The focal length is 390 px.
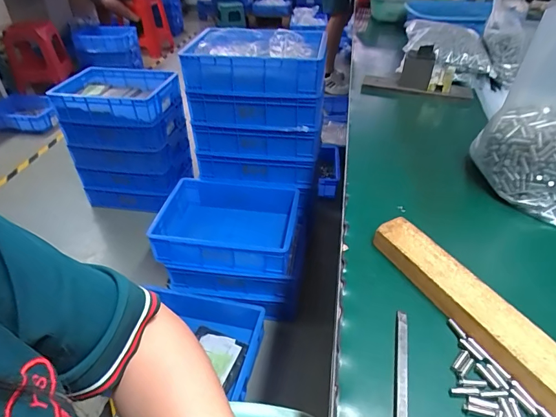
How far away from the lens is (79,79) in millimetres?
1523

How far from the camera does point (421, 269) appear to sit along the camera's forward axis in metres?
0.365

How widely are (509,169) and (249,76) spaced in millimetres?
794

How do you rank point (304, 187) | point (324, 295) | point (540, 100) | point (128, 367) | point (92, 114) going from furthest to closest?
point (324, 295), point (92, 114), point (304, 187), point (540, 100), point (128, 367)

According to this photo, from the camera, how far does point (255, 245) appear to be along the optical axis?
1.052m

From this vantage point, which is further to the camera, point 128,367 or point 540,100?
point 540,100

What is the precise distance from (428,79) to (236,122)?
0.605 m

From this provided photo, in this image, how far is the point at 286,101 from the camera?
1.094 metres

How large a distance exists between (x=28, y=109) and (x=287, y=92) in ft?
6.111

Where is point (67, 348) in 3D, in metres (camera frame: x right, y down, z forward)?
(-0.127, 0.085, 0.233)

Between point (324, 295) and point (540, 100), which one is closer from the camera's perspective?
point (540, 100)

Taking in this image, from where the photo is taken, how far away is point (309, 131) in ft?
3.730

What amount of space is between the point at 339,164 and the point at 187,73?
88.9cm

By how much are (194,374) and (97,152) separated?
4.668 ft

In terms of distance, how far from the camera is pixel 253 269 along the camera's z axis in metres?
1.104

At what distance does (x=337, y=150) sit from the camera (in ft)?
5.839

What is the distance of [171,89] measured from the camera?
151.1 centimetres

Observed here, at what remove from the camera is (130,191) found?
1.603m

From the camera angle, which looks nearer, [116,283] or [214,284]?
[116,283]

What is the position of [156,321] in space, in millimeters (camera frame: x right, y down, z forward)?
(-94, 88, 300)

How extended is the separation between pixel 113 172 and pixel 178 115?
1.145 feet

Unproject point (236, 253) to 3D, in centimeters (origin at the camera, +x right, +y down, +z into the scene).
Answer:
(-11.4, 12.5, 107.2)

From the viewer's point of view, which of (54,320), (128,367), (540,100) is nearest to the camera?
(54,320)
